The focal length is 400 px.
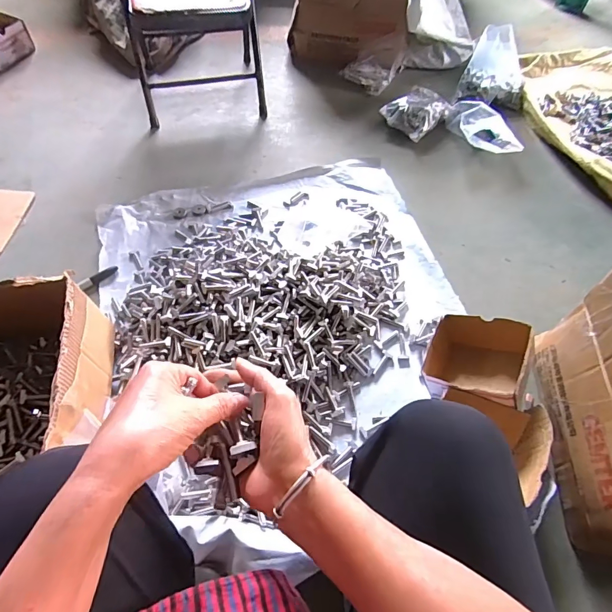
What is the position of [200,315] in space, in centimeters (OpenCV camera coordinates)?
(-18.8, 1.7, 71.2)

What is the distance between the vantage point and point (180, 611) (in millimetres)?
255

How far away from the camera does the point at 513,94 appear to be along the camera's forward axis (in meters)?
1.166

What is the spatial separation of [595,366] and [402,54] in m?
1.099

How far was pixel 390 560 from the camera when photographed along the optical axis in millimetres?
261

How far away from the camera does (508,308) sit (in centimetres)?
82.1

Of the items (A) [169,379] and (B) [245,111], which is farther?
(B) [245,111]

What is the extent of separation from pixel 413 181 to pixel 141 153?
719 mm

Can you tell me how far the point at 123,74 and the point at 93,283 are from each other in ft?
2.657

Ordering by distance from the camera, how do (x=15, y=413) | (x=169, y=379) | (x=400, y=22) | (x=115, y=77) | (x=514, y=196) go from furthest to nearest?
(x=115, y=77) → (x=400, y=22) → (x=514, y=196) → (x=15, y=413) → (x=169, y=379)

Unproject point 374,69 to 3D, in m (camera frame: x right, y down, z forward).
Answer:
(0.209, -0.722, 1.220)

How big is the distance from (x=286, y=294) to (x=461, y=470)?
1.604ft

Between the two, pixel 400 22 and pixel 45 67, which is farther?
pixel 45 67

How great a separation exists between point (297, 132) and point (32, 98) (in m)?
0.794

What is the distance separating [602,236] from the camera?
0.912m

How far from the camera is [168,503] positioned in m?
0.598

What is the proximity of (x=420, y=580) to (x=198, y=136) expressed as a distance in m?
1.127

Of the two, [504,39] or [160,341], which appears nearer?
[160,341]

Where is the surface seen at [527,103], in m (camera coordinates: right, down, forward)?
(0.641, -0.586, 1.152)

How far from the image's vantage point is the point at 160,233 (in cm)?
90.6

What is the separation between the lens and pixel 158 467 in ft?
0.828

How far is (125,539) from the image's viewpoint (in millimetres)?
274

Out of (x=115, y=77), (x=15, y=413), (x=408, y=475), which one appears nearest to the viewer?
(x=408, y=475)
